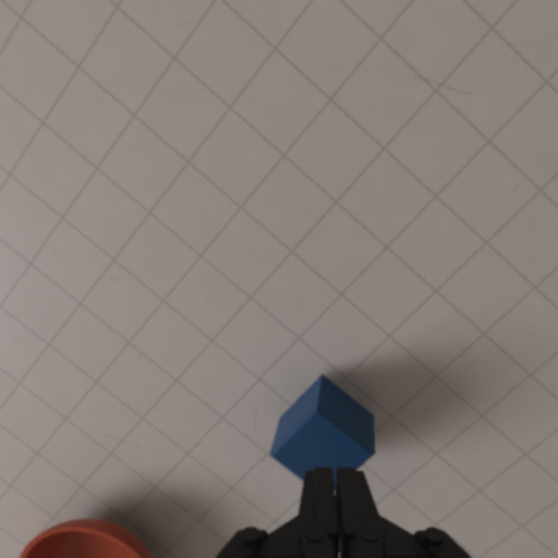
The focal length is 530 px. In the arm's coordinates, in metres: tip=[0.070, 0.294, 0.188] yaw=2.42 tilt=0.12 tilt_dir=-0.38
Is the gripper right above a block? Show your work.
Block: at (324, 430)
Going straight down, the gripper lands at: (345, 337)
Error right in the image ≈ -0.008 m
Error up in the image ≈ -0.031 m
Image right, in the arm's axes = (cos(yaw), sin(yaw)) = (cos(2.42), sin(2.42)) = (-0.751, 0.661)
Image up, in the arm's axes = (-sin(yaw), cos(yaw)) = (-0.661, -0.751)
Move = error right × image right + error up × image up = -0.008 × (-0.751, 0.661) + (-0.031) × (-0.661, -0.751) = (0.026, 0.018) m
New position = tip + move = (0.070, 0.294) + (0.026, 0.018) = (0.096, 0.312) m
Length of the move = √(0.026² + 0.018²) = 0.032 m
Lined up (within 0.02 m)? 0.032 ≥ 0.02, so no
